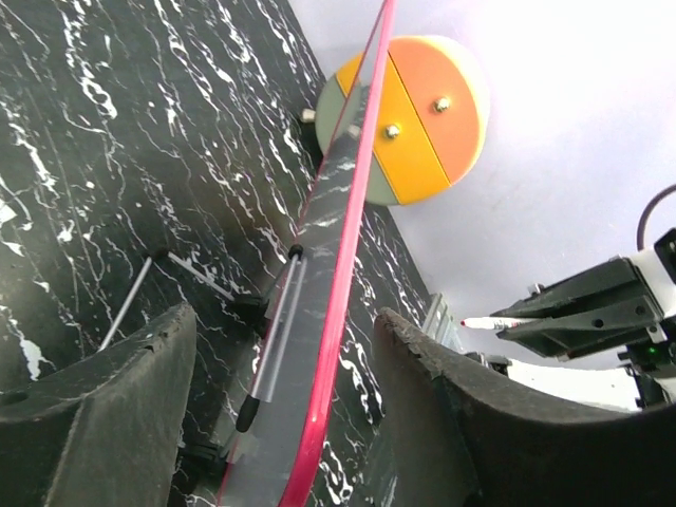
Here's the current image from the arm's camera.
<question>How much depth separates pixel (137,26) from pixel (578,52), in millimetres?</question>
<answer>264</answer>
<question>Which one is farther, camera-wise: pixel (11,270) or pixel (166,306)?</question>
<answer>pixel (166,306)</answer>
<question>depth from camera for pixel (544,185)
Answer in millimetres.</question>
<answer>846</answer>
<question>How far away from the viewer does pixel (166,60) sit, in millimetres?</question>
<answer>509</answer>
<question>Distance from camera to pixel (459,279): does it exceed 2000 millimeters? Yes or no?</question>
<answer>No.</answer>
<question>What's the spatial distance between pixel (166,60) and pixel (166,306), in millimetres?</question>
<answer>293</answer>
